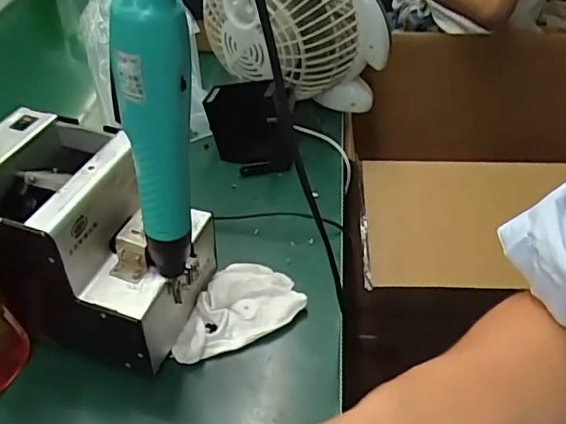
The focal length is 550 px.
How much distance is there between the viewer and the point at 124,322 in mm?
390

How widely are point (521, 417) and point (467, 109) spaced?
67.4 centimetres

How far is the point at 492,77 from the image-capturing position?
942mm

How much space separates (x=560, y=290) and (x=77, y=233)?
0.324m

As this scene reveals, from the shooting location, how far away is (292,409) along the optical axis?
42.9 centimetres

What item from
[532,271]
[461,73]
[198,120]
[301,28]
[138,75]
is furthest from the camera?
[461,73]

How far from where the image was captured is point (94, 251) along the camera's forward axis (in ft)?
1.373

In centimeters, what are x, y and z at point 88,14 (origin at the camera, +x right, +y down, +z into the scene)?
(-26.4, -26.8, 73.8)

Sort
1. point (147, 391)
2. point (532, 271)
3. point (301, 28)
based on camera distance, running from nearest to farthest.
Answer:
1. point (532, 271)
2. point (147, 391)
3. point (301, 28)

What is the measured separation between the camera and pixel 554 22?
2400mm

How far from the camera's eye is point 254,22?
621 mm

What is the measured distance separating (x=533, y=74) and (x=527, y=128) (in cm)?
9.7

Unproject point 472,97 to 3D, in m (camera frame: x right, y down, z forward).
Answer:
(0.315, -0.191, 0.925)

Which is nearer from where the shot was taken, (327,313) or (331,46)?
(327,313)

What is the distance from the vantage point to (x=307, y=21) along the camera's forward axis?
1.991ft

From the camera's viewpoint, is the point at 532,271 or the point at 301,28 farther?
the point at 301,28

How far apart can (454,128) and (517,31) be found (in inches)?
8.15

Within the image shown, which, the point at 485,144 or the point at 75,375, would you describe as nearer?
the point at 75,375

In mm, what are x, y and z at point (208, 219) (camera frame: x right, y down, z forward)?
(-63, 6, 467)

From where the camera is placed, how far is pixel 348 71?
0.691 metres

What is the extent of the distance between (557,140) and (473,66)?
20.6 cm

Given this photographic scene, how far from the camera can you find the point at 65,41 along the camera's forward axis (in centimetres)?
141.9

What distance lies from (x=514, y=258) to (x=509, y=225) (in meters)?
0.024
